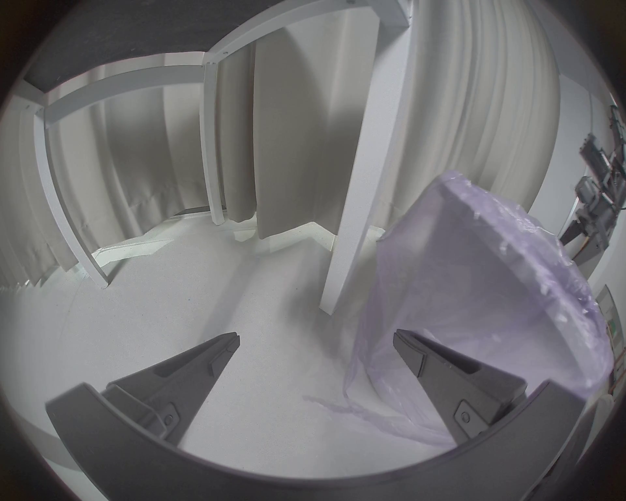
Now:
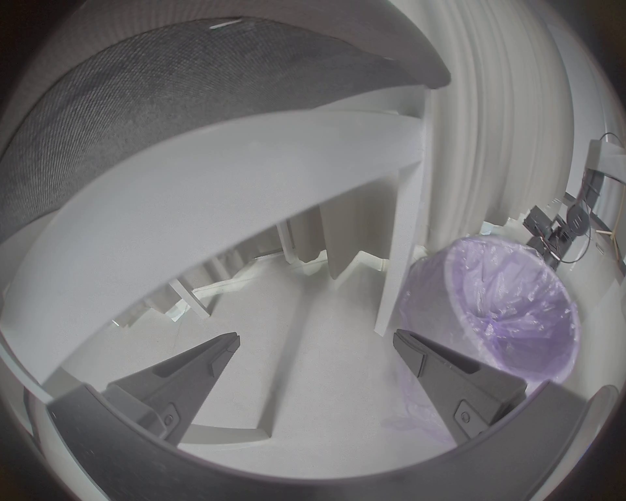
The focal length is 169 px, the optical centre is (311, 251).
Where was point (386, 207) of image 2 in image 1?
[344, 159]
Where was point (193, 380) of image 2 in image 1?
on the gripper
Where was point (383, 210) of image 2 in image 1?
[340, 164]
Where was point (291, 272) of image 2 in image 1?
[214, 234]
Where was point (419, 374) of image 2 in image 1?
on the gripper
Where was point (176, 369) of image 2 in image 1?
on the gripper
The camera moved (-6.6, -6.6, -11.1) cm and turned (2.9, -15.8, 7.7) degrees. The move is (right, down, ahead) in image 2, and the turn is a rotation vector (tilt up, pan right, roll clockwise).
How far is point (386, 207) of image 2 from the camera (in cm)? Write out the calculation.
In image 1: (344, 159)
Lens distortion: too large to triangulate
Depth by eye ≈ 39.9 cm
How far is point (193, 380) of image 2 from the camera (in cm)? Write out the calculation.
In image 1: it moves with the camera, so can't triangulate
Depth by eye ≈ 5.0 cm
